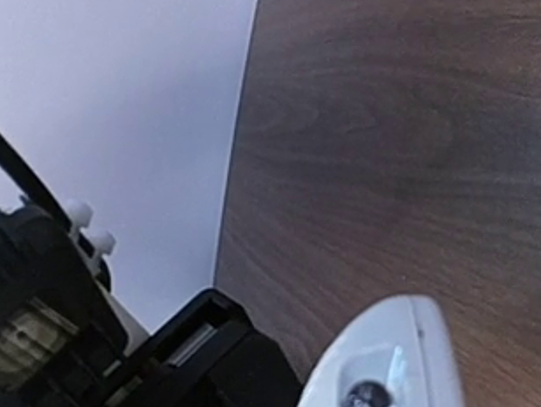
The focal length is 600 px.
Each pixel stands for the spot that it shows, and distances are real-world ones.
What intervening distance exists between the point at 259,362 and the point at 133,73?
0.623 metres

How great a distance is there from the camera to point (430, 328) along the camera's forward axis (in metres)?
0.066

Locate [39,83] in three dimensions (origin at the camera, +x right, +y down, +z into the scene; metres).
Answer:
(-0.283, -0.148, 0.689)

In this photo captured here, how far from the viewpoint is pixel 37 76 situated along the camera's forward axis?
0.688 meters

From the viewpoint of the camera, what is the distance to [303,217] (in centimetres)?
48.0

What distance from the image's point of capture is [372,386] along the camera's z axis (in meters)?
0.061

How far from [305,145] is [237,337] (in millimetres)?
347

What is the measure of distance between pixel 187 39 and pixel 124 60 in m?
0.083

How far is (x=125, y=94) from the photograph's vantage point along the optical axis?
2.367 feet

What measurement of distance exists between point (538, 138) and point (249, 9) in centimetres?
57.6

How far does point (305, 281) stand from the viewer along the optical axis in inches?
18.36

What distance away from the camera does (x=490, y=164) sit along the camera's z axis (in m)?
0.270

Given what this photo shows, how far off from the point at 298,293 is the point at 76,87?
1.341ft

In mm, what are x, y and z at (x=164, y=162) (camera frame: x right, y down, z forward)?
(-133, -51, 746)

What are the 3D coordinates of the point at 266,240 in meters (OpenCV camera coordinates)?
(-0.003, 0.035, 0.562)

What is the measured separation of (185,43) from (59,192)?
24.2 cm

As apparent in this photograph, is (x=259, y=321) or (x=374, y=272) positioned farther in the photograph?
(x=259, y=321)

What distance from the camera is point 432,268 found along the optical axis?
30.6cm

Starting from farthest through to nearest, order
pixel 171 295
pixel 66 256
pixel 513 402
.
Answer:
pixel 171 295, pixel 513 402, pixel 66 256

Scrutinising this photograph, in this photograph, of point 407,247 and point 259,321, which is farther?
point 259,321

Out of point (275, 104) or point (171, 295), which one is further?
point (171, 295)

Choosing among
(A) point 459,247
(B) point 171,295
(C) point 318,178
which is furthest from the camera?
(B) point 171,295

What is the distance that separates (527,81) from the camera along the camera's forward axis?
0.249m
